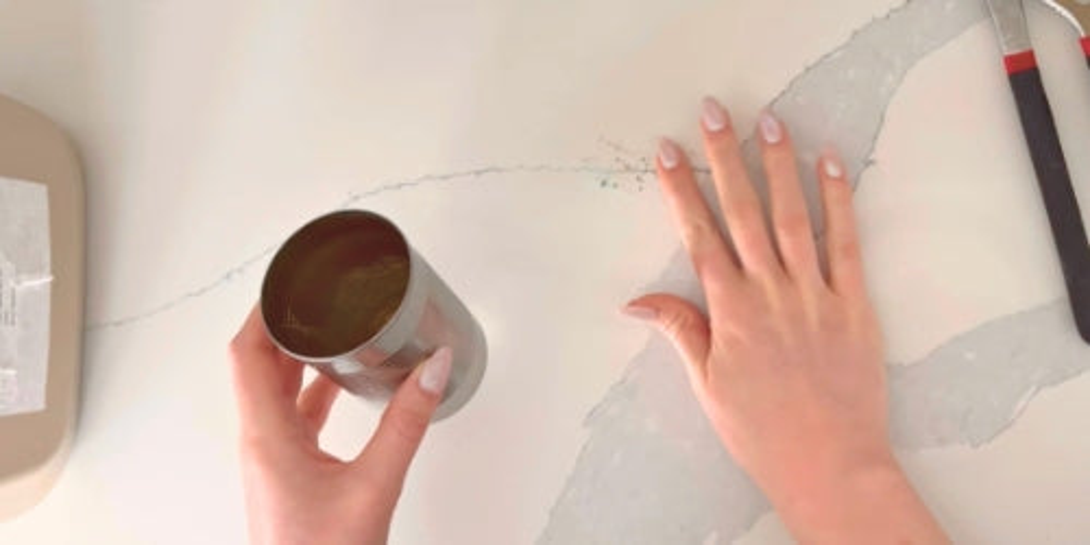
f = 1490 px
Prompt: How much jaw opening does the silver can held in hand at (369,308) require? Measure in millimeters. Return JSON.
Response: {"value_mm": 69}

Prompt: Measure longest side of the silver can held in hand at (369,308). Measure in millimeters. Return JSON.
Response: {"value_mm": 105}

